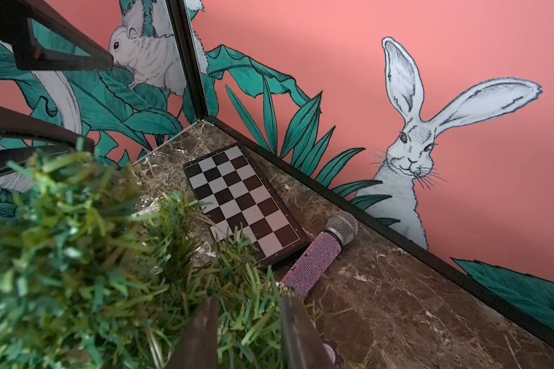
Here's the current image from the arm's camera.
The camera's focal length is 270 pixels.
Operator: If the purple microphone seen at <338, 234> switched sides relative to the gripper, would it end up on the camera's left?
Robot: yes
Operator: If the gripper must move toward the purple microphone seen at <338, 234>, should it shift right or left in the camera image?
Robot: right
